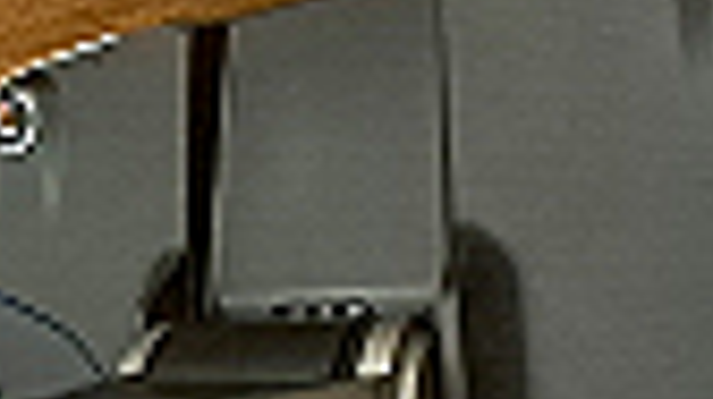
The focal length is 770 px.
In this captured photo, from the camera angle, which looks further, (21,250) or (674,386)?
(21,250)

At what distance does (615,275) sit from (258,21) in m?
0.328

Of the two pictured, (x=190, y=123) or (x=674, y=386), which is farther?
(x=190, y=123)

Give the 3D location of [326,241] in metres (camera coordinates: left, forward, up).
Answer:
(0.021, 0.521, -0.029)

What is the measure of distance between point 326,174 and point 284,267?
0.071m

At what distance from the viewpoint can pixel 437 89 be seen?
0.522 meters

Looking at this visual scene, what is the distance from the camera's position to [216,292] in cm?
54.3

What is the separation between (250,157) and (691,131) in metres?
0.284

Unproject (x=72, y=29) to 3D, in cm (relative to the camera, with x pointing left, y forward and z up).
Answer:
(33.9, 88.6, 20.4)

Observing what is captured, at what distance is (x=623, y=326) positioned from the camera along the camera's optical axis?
42.1 cm

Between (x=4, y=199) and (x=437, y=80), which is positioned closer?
(x=437, y=80)

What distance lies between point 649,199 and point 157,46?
35.9 centimetres

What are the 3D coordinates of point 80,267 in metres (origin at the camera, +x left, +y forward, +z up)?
(0.213, 0.571, -0.053)

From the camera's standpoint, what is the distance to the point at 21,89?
24.23 inches

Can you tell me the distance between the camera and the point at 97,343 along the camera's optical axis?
55.0 centimetres

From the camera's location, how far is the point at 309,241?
527 mm

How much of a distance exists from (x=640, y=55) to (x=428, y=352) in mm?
200

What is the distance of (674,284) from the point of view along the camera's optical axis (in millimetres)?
419

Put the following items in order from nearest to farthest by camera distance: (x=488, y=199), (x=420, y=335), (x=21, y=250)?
(x=420, y=335) → (x=488, y=199) → (x=21, y=250)

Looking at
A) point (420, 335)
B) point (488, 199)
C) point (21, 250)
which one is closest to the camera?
point (420, 335)

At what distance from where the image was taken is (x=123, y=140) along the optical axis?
57.6 cm

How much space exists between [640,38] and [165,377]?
0.315 meters

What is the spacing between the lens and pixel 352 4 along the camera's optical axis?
57.5 cm
